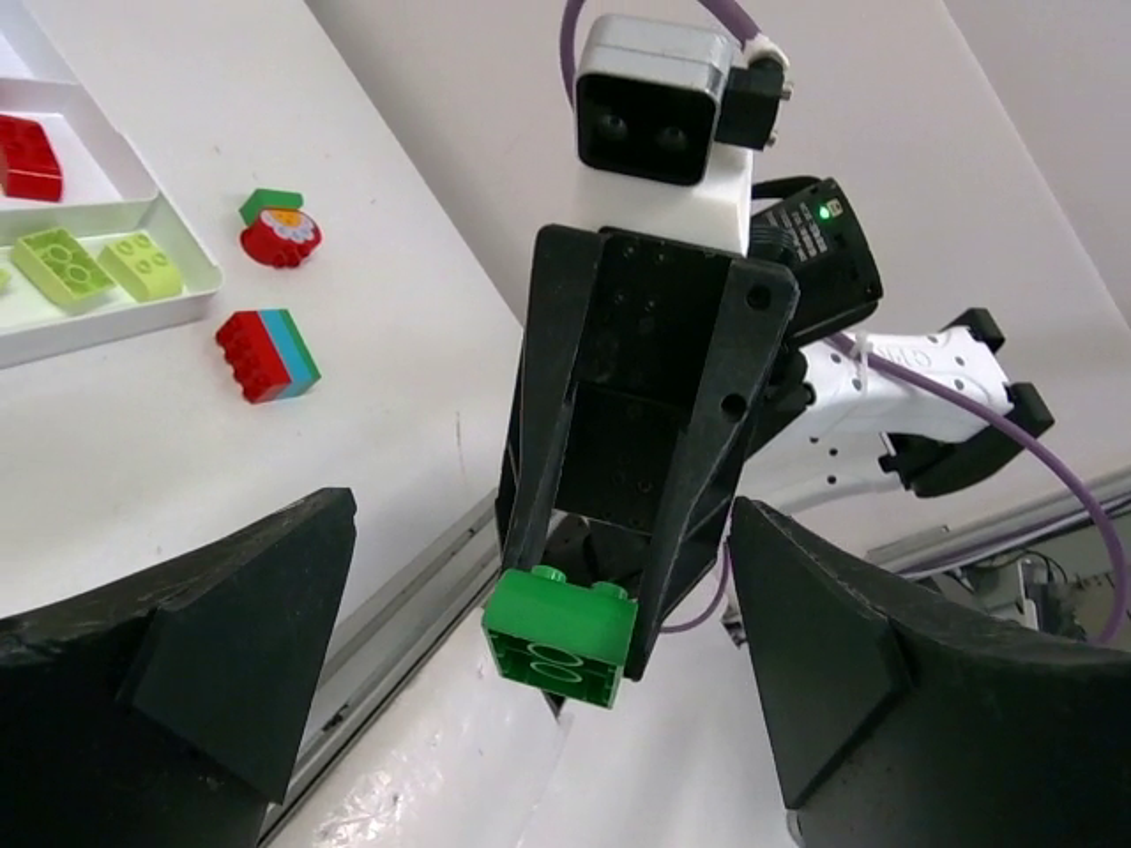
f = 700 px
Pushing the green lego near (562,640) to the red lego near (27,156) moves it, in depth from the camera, farther
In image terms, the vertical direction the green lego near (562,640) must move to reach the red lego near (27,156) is up.
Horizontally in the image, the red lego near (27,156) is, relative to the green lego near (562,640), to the left.
